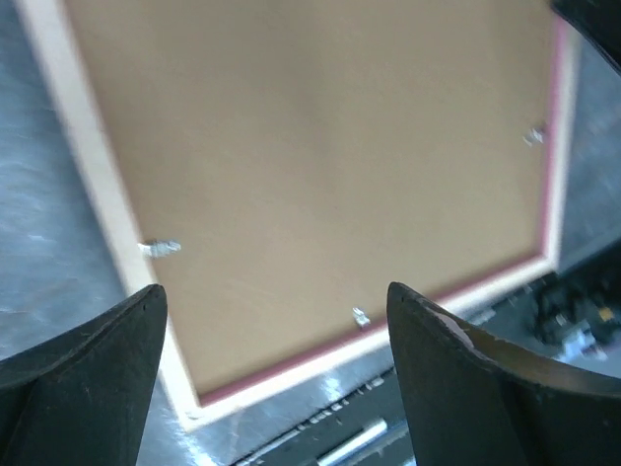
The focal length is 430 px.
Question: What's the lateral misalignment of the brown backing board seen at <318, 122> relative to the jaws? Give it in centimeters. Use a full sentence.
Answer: In the left-right direction, the brown backing board seen at <318, 122> is displaced from the claw by 2.6 centimeters right.

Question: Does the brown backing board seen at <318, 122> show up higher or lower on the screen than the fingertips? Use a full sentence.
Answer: In the 2D image, the brown backing board seen at <318, 122> appears higher than the fingertips.

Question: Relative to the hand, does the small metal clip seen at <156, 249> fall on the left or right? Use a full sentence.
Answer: Relative to the gripper, the small metal clip seen at <156, 249> is on the left.

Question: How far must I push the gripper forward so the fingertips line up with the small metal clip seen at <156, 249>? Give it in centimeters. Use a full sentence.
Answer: Depth-wise, along the approach, the small metal clip seen at <156, 249> lies in front of the fingers by 7.2 centimeters.

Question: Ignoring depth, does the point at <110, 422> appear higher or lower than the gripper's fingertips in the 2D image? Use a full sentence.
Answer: In the 2D image, the point at <110, 422> appears lower than the gripper's fingertips.

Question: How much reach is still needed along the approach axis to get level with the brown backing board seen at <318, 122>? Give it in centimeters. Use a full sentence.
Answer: The approach-axis offset between the TCP and the brown backing board seen at <318, 122> is 13.8 centimeters.

